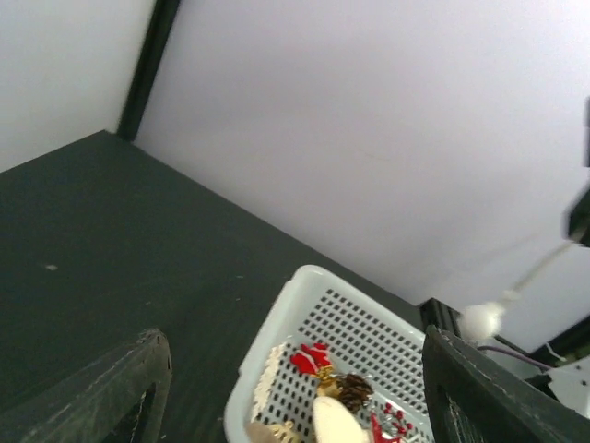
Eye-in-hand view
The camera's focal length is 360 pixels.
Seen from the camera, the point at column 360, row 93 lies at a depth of 62 cm.
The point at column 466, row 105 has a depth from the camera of 60 cm.
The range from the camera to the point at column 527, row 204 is 67 cm.
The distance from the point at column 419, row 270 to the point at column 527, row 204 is 24 cm.
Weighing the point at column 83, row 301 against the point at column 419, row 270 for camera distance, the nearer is the point at column 83, row 301.
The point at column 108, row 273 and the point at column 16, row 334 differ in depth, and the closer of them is the point at column 16, row 334.
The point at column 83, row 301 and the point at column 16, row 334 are 7 cm apart.
